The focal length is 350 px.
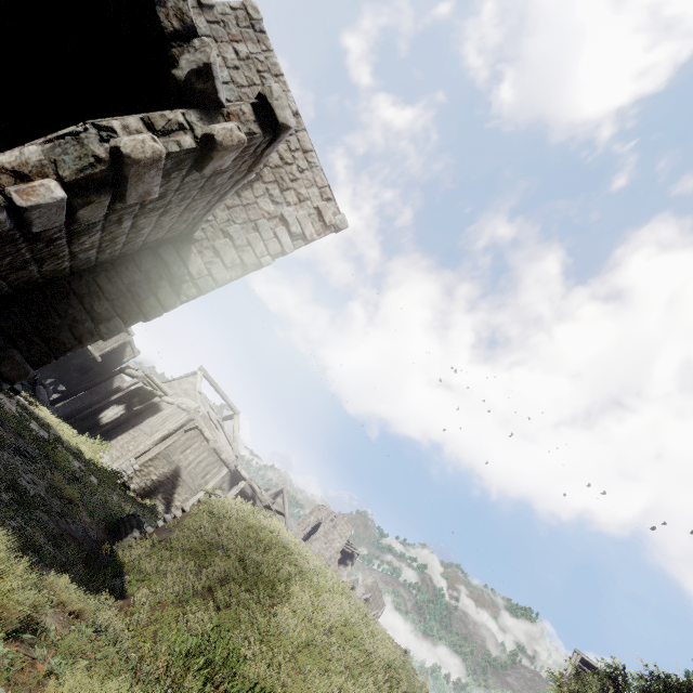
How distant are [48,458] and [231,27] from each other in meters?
14.0

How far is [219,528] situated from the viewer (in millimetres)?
8688

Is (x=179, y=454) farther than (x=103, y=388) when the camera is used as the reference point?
No

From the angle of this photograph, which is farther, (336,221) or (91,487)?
(91,487)

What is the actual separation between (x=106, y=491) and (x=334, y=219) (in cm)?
1368

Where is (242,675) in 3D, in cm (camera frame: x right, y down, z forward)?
(-132, 416, 439)

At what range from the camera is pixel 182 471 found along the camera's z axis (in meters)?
21.2

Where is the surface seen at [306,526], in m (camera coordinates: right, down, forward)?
(-4.36, 19.90, 38.25)

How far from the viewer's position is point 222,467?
2331 centimetres

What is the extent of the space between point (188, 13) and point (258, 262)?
5768 mm

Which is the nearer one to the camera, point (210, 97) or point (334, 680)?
point (210, 97)

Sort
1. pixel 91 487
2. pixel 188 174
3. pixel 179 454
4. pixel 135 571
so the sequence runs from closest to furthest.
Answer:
pixel 188 174, pixel 135 571, pixel 91 487, pixel 179 454

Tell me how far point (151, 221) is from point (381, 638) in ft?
31.2

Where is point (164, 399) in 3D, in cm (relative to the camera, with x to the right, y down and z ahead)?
(-1287, 370, 2444)

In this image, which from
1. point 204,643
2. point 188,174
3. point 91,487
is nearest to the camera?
point 188,174

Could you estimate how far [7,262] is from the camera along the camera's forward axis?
13.8ft

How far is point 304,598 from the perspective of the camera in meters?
6.54

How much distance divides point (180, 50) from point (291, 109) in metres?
7.23

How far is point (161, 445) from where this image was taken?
18.8 m

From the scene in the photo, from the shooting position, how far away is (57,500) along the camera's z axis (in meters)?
9.46

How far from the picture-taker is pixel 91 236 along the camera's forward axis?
4723 mm

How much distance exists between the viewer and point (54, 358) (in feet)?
21.3

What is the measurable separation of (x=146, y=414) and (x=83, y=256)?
20.7 m
